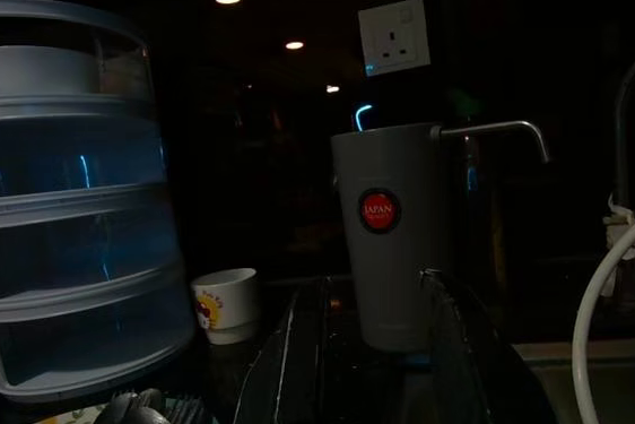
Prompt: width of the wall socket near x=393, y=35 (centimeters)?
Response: Roughly 8.1 centimeters

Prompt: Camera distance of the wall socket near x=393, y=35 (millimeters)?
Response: Roughly 574 millimeters

